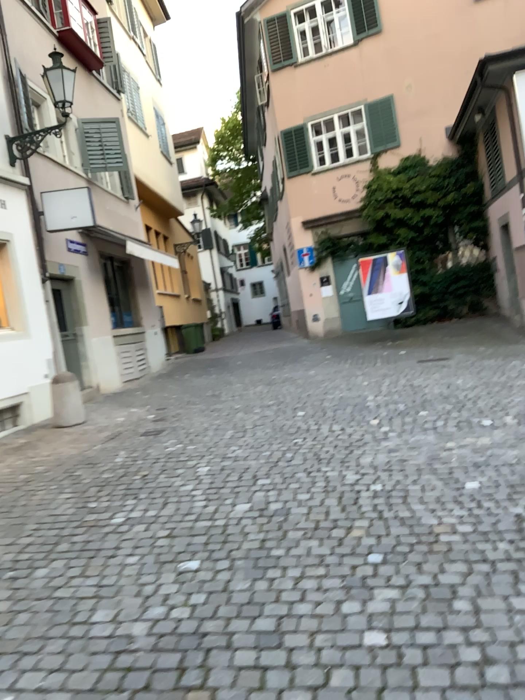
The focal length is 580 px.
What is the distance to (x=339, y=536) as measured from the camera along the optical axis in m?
3.13

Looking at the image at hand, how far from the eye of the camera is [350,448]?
15.4ft

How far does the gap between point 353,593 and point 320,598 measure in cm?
15

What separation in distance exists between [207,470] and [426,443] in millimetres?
1762

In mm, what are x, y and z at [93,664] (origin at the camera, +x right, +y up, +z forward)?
(-648, -1240, 2246)

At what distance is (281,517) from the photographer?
3467 millimetres

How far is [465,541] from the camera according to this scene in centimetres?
293

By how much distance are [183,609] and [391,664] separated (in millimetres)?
940

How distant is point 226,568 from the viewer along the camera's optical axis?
2.89 meters

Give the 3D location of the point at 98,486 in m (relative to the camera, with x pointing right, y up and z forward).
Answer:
(-1.22, -1.08, 4.37)

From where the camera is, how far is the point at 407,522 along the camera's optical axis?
10.6ft

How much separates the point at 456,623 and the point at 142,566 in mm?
1573

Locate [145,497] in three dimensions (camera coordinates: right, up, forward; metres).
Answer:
(-0.81, -1.08, 4.04)

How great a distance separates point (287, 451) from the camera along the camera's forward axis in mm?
4793

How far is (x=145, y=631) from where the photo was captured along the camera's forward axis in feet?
7.95

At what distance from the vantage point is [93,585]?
2.86 meters
